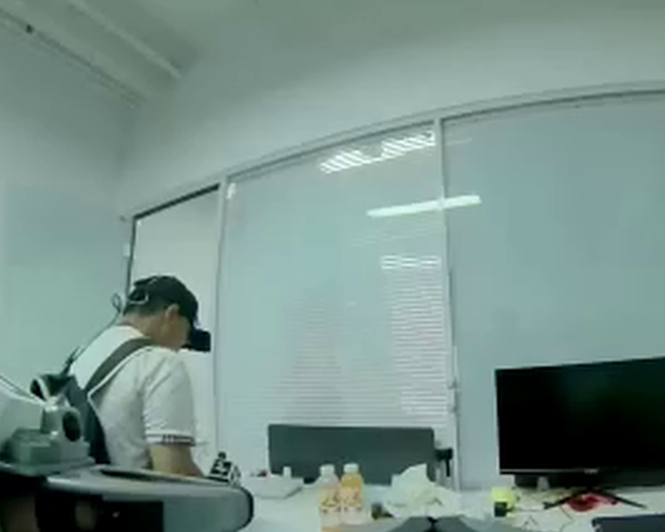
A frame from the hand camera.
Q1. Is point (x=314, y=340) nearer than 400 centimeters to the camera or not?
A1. Yes

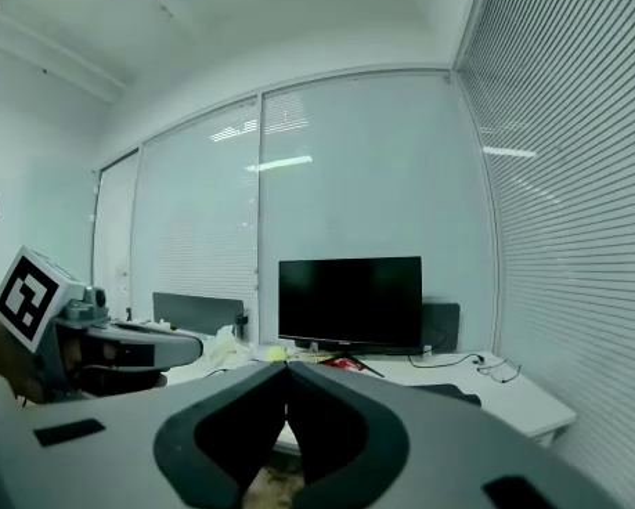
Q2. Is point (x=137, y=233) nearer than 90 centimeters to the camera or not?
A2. No

